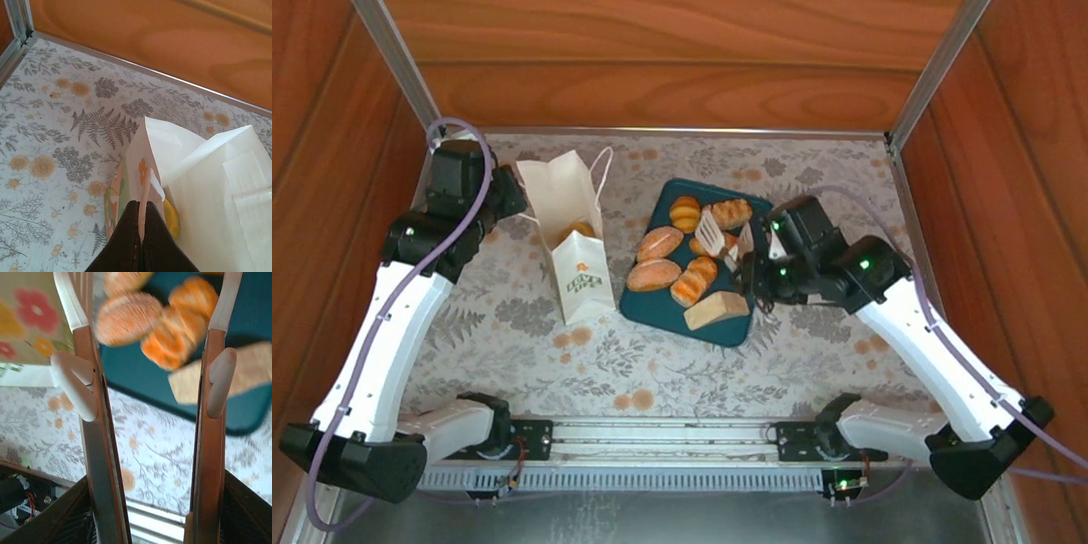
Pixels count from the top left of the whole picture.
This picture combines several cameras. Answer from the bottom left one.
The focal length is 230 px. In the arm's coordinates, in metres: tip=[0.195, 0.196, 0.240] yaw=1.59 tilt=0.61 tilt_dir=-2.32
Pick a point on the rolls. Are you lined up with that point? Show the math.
Rolls: at (128, 318)
Spot straight below the gripper: (234, 420)
Gap right in the picture ~ -0.121 m
Gap up in the picture ~ 0.133 m
Picture right, in the arm's axes = (cos(yaw), sin(yaw)) = (cos(1.59), sin(1.59)) = (-0.019, 1.000)
Picture up, in the arm's axes = (-sin(yaw), cos(yaw)) = (-1.000, -0.019)
Move = gap right * picture right + gap up * picture up = -0.121 * (-0.019, 1.000) + 0.133 * (-1.000, -0.019) = (-0.131, -0.124) m
Target = tip + move = (0.195, 0.196) + (-0.131, -0.124) = (0.064, 0.072) m
Distance to move = sqrt((-0.131)**2 + (-0.124)**2) = 0.180 m
Lined up (within 0.02 m)? 0.180 >= 0.02, so no
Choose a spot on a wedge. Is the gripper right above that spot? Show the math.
Wedge: at (254, 366)
Spot straight below the gripper: (234, 420)
Gap right in the picture ~ 0.025 m
Gap up in the picture ~ 0.065 m
Picture right, in the arm's axes = (cos(yaw), sin(yaw)) = (cos(1.59), sin(1.59)) = (-0.019, 1.000)
Picture up, in the arm's axes = (-sin(yaw), cos(yaw)) = (-1.000, -0.019)
Move = gap right * picture right + gap up * picture up = 0.025 * (-0.019, 1.000) + 0.065 * (-1.000, -0.019) = (-0.065, 0.024) m
Target = tip + move = (0.195, 0.196) + (-0.065, 0.024) = (0.130, 0.220) m
Distance to move = sqrt((-0.065)**2 + 0.024**2) = 0.069 m
Lined up (within 0.02 m)? 0.069 >= 0.02, so no
